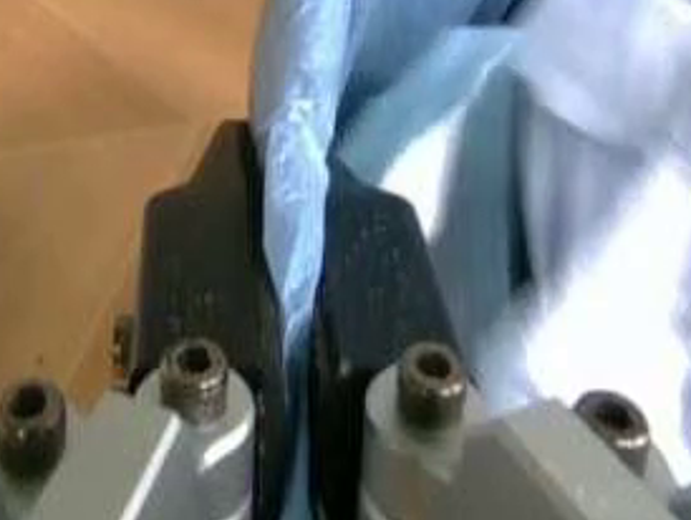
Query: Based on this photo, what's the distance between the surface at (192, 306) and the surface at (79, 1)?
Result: It comes to 0.490m.
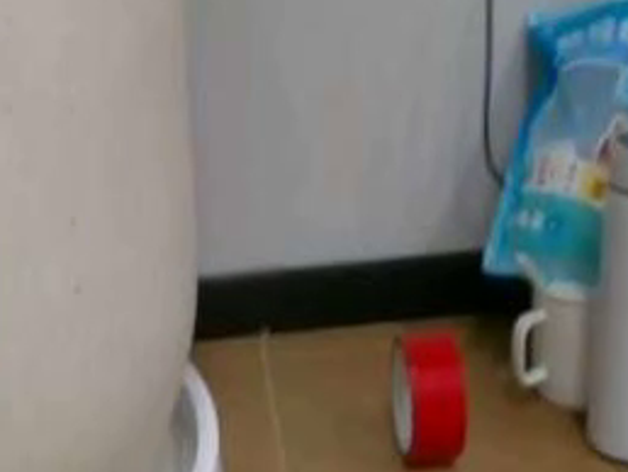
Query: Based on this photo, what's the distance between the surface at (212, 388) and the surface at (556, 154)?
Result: It comes to 0.418m.
